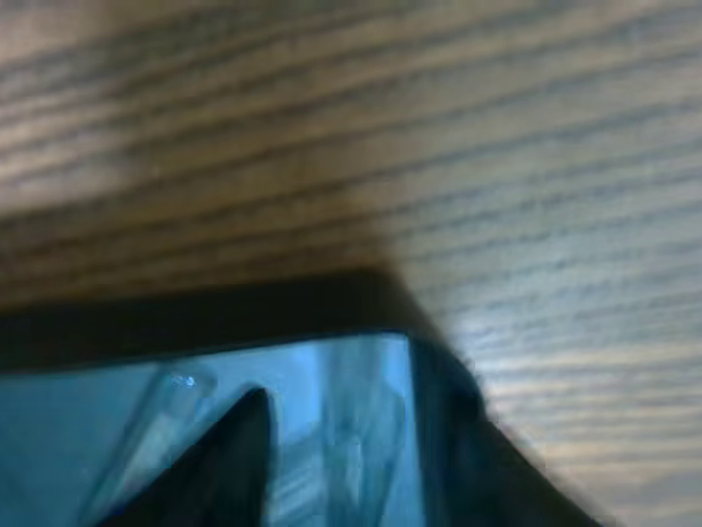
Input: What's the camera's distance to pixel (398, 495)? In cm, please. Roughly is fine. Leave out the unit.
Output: 16
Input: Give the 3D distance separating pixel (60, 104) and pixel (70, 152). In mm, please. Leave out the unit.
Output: 11
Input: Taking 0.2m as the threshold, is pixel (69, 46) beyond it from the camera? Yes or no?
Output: No.
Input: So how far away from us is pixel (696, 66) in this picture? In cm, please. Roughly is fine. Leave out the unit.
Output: 11
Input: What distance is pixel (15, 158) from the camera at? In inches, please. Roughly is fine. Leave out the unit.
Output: 4
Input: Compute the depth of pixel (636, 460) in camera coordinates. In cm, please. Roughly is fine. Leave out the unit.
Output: 16
